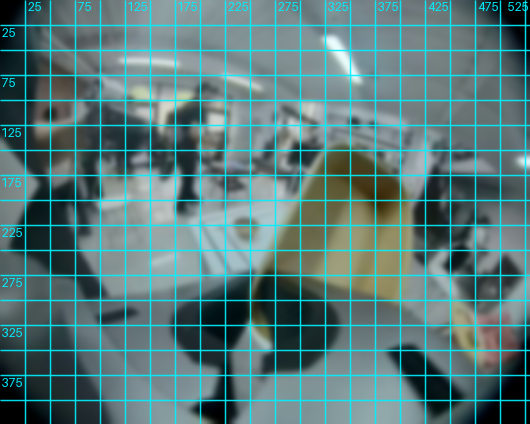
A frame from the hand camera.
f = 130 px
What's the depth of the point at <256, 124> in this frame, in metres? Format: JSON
{"answer_m": 4.63}
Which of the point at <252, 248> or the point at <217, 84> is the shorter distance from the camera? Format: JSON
{"answer": "point at <252, 248>"}
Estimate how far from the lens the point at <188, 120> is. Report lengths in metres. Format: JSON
{"answer_m": 1.23}
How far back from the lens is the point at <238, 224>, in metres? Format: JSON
{"answer_m": 0.59}
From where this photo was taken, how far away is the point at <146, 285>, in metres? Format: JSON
{"answer_m": 0.86}
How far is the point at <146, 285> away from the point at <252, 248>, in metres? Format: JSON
{"answer_m": 1.14}
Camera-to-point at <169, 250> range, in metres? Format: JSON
{"answer_m": 1.24}
